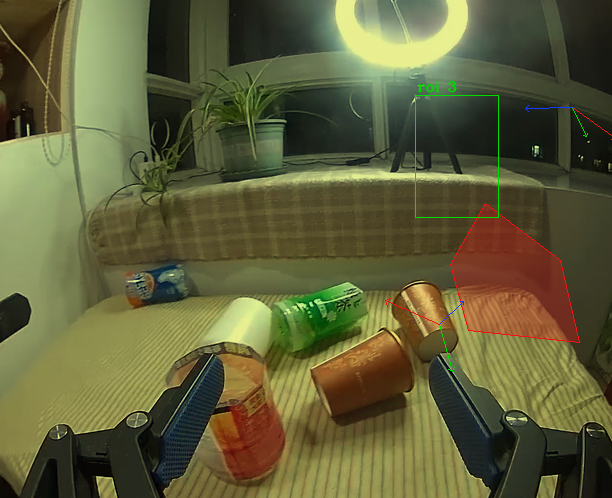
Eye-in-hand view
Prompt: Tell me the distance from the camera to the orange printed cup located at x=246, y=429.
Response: ~18.5 cm

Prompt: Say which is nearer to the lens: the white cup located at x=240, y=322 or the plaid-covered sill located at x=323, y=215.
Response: the white cup

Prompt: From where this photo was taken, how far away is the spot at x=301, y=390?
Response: ~30.4 cm

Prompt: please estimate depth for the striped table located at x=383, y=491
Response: ~17.7 cm

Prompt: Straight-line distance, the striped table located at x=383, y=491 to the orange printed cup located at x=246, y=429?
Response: ~12.0 cm

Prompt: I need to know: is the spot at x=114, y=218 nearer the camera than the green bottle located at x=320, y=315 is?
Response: no

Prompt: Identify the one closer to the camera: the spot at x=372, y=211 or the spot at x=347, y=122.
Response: the spot at x=372, y=211

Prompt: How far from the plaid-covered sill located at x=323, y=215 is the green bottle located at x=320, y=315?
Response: ~18.6 cm

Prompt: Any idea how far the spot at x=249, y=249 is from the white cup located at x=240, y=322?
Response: ~22.5 cm

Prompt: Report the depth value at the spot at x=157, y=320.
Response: ~47.4 cm

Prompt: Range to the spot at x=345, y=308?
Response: ~38.2 cm

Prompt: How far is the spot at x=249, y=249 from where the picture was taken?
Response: ~53.4 cm

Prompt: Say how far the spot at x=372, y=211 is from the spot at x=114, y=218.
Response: ~52.1 cm

